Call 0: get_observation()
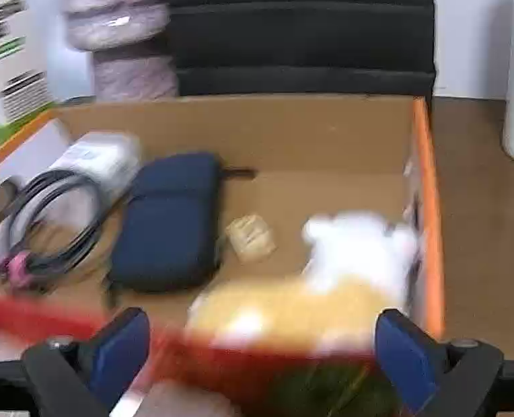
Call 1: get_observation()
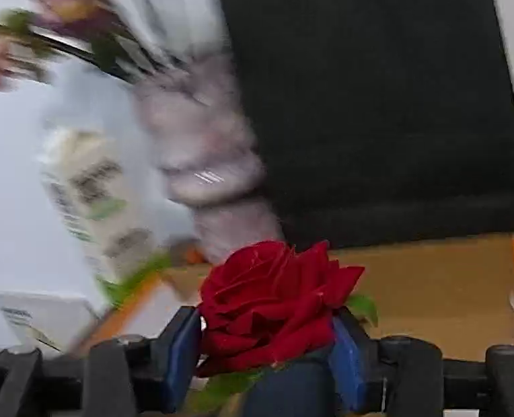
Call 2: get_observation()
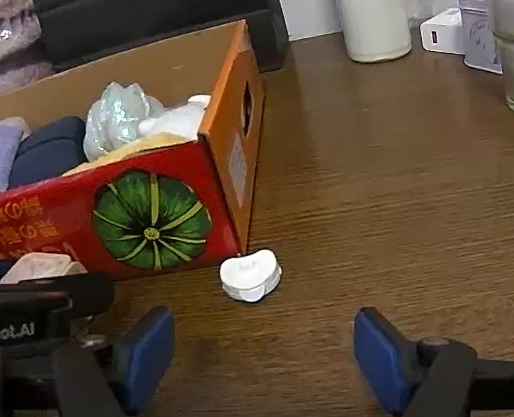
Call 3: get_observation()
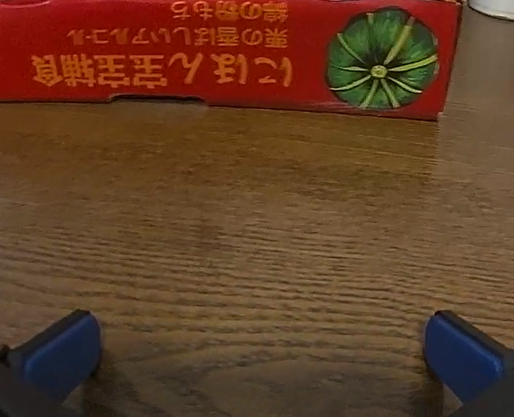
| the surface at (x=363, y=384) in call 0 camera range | 0.188 metres |
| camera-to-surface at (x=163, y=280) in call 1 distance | 0.466 metres |
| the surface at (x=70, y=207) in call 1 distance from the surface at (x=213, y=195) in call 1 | 0.151 metres |
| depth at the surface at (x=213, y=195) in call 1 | 0.521 metres |
